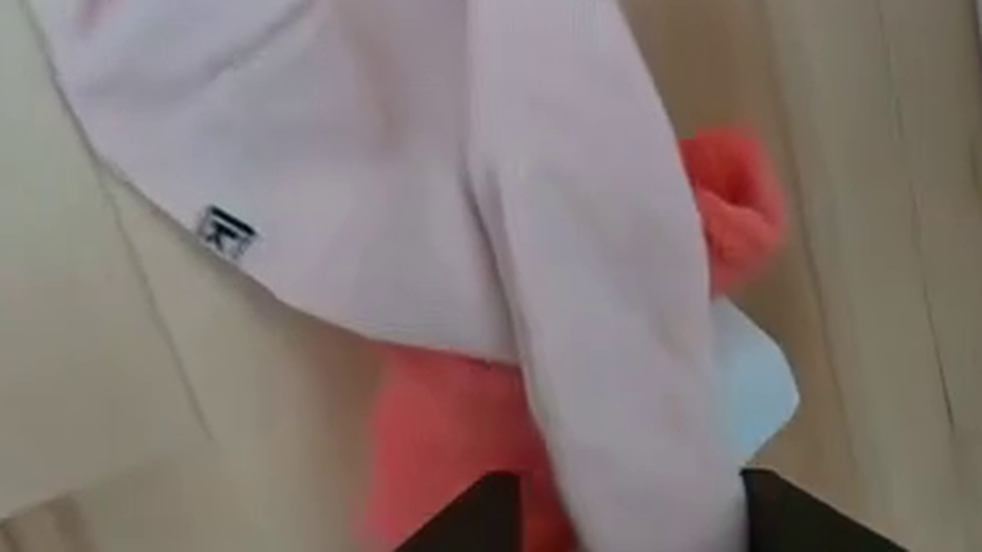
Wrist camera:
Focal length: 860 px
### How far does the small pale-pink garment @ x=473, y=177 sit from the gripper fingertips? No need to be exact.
2 in from the fingertips.

